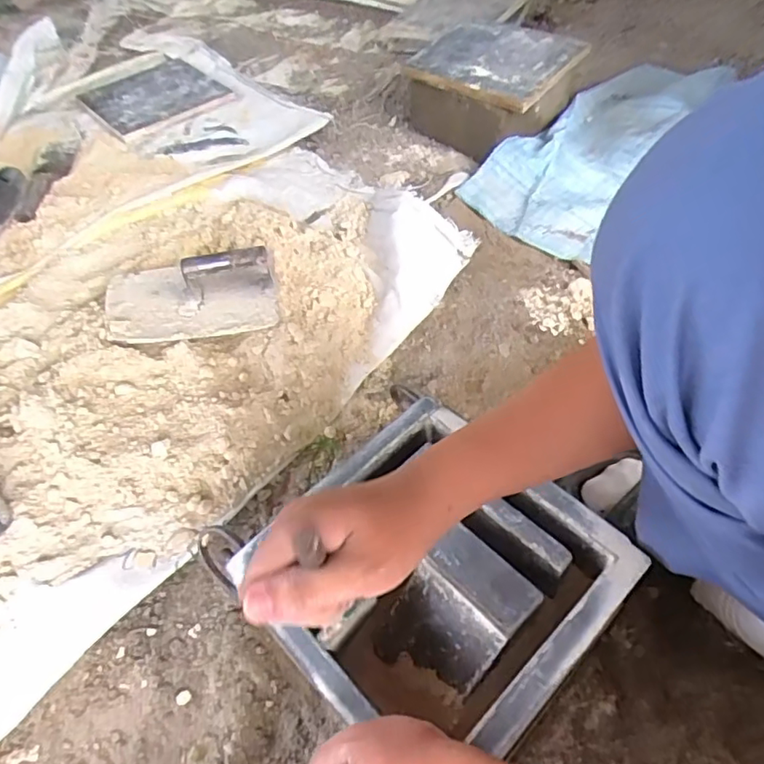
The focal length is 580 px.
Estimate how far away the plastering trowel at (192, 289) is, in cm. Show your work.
Endpoints: (104, 312), (276, 286)
Actual size ≈ 22.3 cm
Size in the image = sqrt((276 - 104)^2 + (312 - 286)^2) = 174 px
Depth = focal length * actual size / size in the image = 580 * 22.3 / 174 = 74.3 cm
